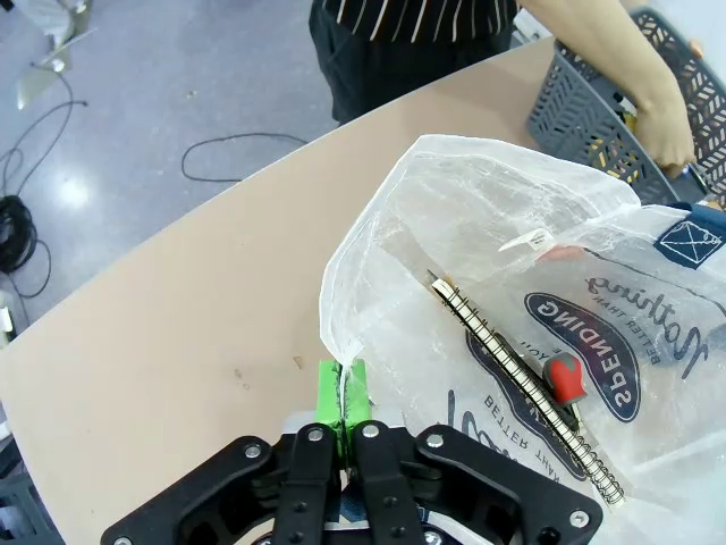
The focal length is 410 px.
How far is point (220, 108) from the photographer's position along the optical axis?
1470 millimetres

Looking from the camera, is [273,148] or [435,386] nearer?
[435,386]

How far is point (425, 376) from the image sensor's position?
236mm

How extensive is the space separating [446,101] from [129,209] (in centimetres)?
137.1

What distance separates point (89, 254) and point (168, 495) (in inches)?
64.41

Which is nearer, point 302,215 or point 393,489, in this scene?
point 393,489

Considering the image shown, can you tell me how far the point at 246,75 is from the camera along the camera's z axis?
1.506 m

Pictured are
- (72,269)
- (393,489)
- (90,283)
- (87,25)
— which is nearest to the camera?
(393,489)

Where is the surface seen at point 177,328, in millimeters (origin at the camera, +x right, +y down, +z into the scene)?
(-182, 49, 375)

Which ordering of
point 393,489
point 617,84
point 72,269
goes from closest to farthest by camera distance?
point 393,489
point 617,84
point 72,269

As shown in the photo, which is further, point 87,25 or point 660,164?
point 87,25

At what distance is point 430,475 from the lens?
0.312ft

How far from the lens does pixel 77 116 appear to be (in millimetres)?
1497

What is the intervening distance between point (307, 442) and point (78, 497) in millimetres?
426

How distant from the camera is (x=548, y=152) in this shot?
420 mm

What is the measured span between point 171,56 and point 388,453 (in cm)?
200.0

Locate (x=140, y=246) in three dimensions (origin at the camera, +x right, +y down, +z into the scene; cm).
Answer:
(-23.7, -3.3, 39.3)

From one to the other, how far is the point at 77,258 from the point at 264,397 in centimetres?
144.0

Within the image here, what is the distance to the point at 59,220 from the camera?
138.4 centimetres

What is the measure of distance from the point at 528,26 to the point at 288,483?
1972mm

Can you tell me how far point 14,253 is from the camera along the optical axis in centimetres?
133.2

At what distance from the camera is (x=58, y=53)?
1607 millimetres

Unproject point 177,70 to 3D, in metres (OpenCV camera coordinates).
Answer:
(-0.815, -0.913, 1.526)
